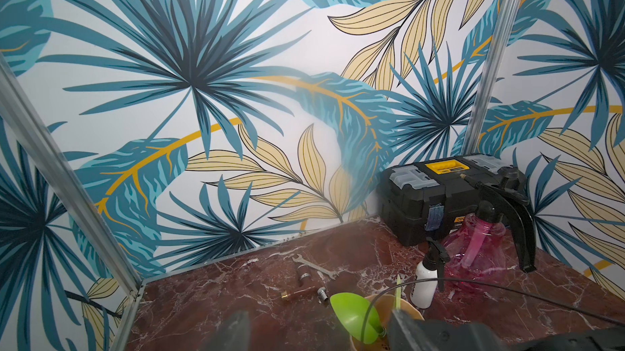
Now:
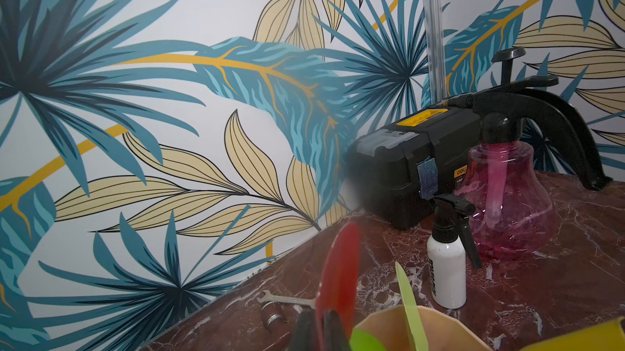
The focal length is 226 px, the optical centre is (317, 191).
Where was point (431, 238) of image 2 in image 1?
[421, 262]
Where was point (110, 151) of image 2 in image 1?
[228, 134]
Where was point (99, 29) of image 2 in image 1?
[246, 53]
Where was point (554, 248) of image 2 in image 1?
[498, 294]
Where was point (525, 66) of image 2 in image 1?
[540, 156]
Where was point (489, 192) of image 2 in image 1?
[469, 247]
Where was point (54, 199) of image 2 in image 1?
[188, 156]
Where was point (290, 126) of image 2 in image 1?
[346, 143]
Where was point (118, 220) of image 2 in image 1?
[219, 179]
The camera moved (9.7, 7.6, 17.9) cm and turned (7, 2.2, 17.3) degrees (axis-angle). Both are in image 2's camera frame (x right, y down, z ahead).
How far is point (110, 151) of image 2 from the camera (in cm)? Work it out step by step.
Same point in image 1: (228, 134)
Lens distortion: small
Without the rotation = (228, 134) rotated by (-7, -2.2, -17.3) degrees = (211, 192)
Parallax in x = 211 - 110 = 101 px
Pixels from centre = 211 - 317 = -106 px
Depth = (focal length * move right - pixels from centre * move ahead) / parallax = (226 * 9.7 - (-106) * 17.9) / 101 = (2192.2 - (-1897.4)) / 101 = 4089.6 / 101 = 40.5 cm
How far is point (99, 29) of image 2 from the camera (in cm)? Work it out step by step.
Same point in image 1: (246, 53)
Lens distortion: small, but non-square pixels can throw off triangulation
Depth by eye ~ 36.5 cm
